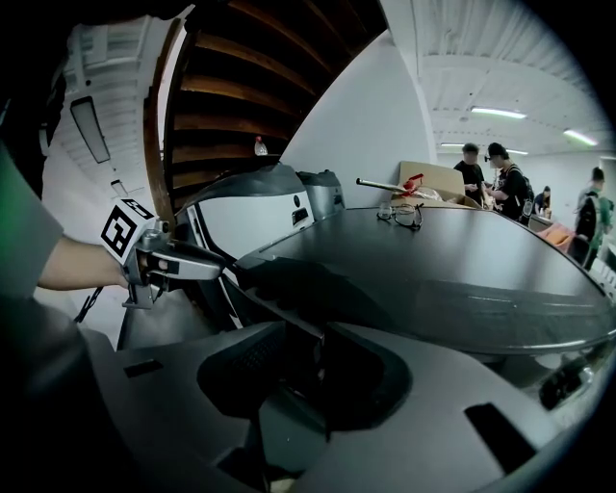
point-to-point distance the spot at (389, 305)–the spot at (292, 266) (inches)	5.2
brown cardboard box position in the image	(434, 177)
measured depth of the spot at (426, 246) (inches)	6.7
